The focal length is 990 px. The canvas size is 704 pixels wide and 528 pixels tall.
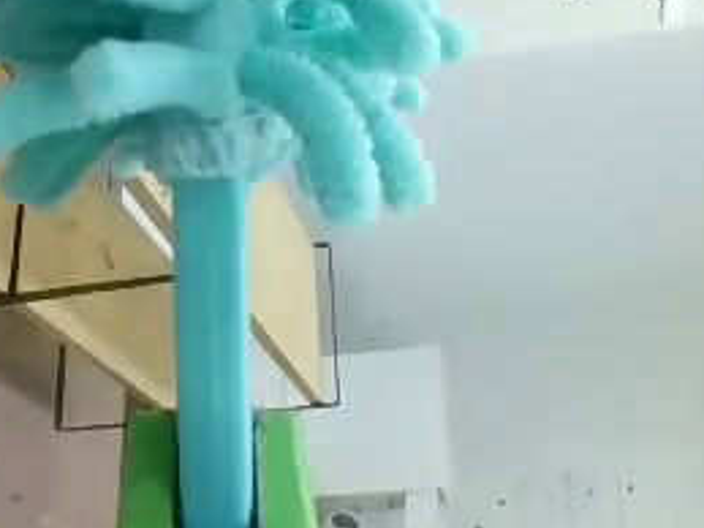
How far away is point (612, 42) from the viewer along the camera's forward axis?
2.393 metres

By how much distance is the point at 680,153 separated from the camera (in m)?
2.792

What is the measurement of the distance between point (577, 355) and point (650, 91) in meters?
1.450

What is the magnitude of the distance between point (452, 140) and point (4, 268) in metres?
2.048

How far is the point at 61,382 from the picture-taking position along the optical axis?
1.200m

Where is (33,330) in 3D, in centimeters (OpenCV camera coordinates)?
(-38.4, 8.3, 115.2)

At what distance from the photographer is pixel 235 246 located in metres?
0.119

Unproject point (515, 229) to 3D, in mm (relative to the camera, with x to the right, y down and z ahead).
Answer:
(527, -106, 3147)

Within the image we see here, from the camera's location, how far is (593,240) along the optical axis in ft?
10.559

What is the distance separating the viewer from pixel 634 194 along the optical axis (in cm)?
297.4

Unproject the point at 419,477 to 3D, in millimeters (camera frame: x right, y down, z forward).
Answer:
(189, 567, 2594)

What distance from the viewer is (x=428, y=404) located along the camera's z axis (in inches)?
105.66

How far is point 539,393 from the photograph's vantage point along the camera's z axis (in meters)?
3.734

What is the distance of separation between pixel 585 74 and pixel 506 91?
0.699ft

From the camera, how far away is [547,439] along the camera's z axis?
3665 mm
